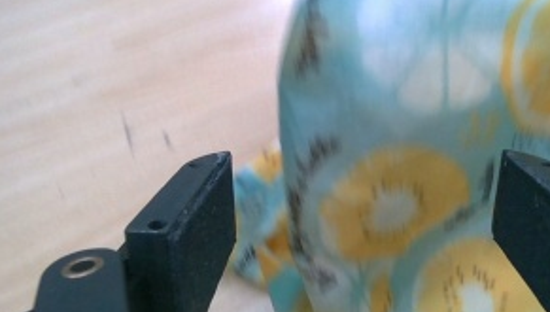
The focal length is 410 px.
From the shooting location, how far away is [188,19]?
335 mm

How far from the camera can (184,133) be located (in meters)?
0.257

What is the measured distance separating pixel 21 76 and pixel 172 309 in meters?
0.311

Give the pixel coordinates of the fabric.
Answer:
(411, 174)

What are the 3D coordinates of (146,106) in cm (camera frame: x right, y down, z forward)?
(-8.2, -3.2, 27.8)

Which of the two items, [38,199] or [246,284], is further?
[38,199]

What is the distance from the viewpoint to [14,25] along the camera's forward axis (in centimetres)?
37.1

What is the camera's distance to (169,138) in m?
0.256

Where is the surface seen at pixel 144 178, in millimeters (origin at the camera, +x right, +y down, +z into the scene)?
(-72, 13, 240)

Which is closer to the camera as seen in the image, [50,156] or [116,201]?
[116,201]

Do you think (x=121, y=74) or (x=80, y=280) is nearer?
(x=80, y=280)

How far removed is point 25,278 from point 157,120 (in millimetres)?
110

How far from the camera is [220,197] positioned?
0.093 metres

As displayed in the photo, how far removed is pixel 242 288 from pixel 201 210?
0.387 feet

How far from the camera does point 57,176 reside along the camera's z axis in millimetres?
252

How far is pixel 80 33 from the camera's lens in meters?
0.347

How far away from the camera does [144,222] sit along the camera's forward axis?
0.073m

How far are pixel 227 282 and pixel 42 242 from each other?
0.340 feet
